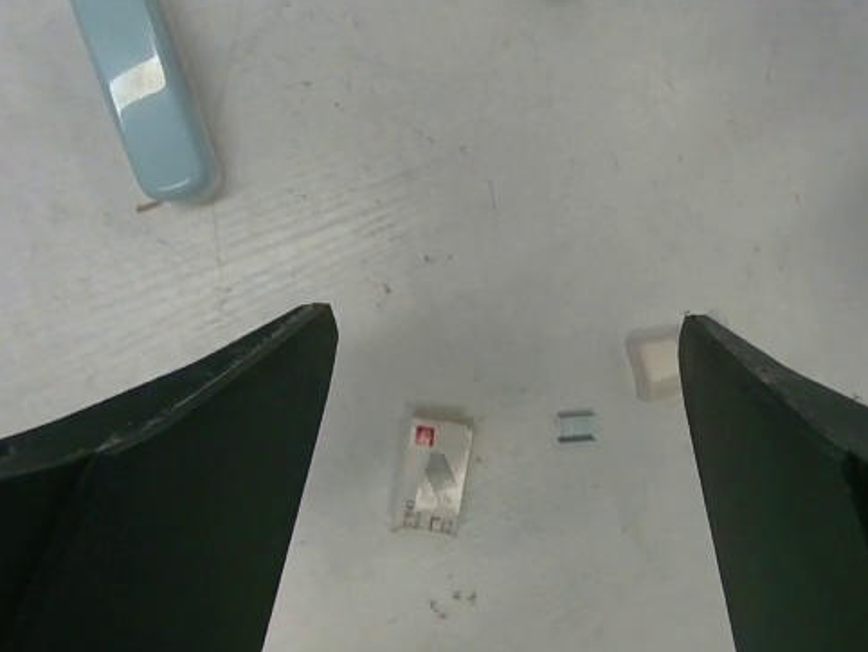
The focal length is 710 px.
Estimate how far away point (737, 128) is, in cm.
38.5
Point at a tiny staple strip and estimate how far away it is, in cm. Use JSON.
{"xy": [578, 425], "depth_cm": 35.5}
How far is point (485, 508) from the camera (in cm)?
34.3
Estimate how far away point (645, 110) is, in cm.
37.4
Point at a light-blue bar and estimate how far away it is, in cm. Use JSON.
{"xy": [135, 74], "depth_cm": 28.0}
